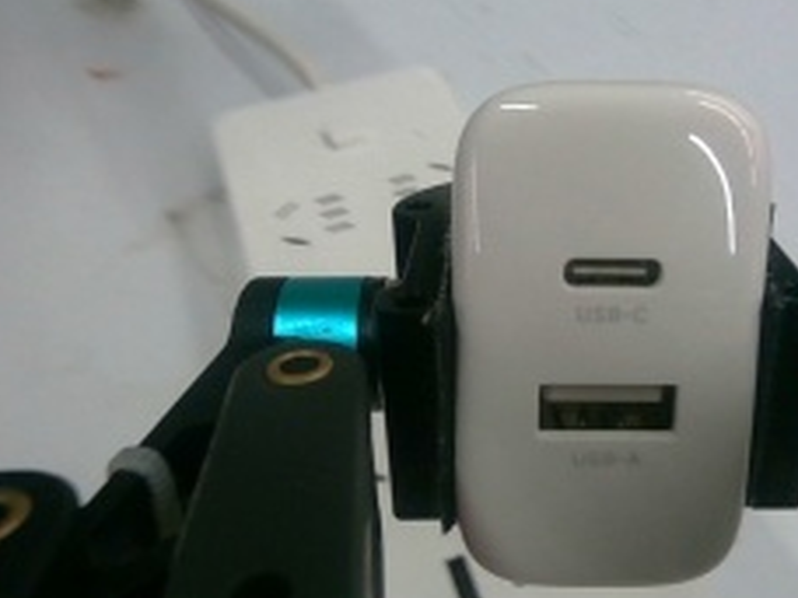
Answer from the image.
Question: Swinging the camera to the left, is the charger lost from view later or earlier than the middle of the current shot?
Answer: earlier

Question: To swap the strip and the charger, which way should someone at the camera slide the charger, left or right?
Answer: left

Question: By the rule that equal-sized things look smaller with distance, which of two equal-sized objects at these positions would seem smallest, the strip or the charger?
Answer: the strip

